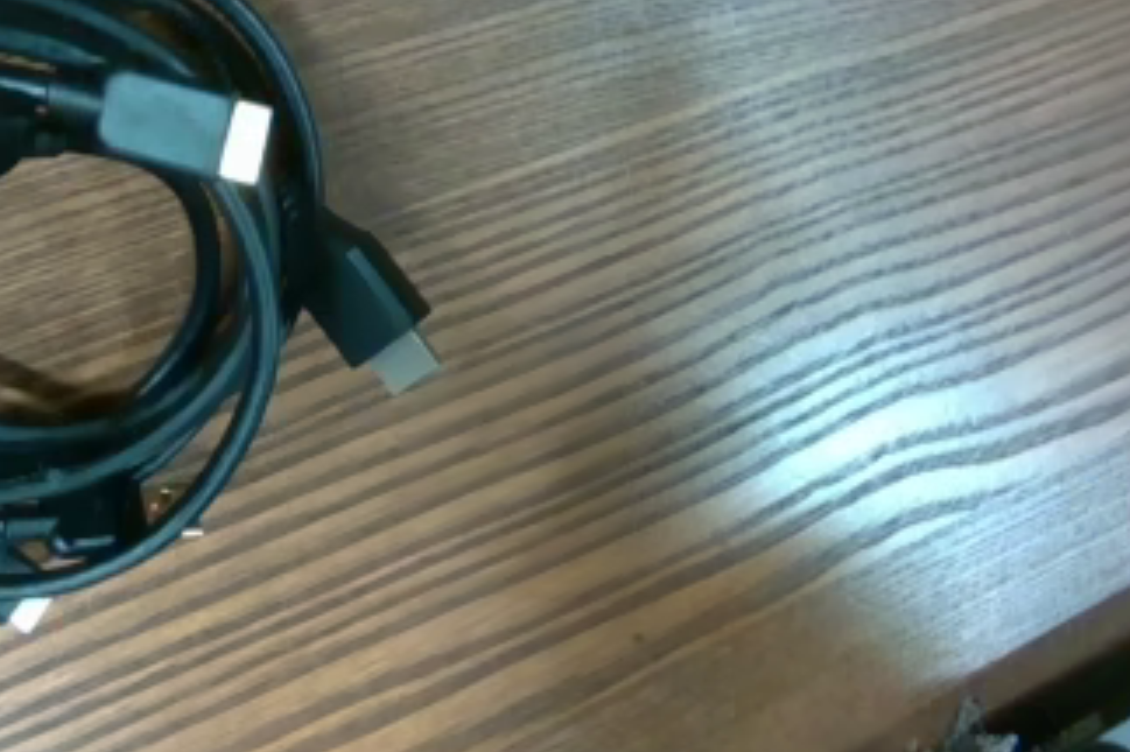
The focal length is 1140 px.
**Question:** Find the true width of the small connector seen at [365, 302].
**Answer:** About 2.0 cm.

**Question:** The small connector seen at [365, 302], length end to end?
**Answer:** Looks like 3.6 cm.

